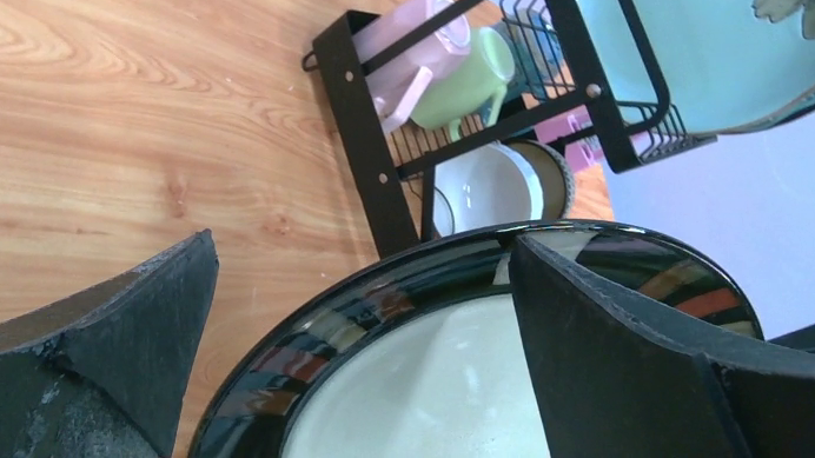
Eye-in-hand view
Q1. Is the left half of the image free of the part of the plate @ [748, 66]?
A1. Yes.

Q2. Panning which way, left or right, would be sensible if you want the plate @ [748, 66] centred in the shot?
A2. Right.

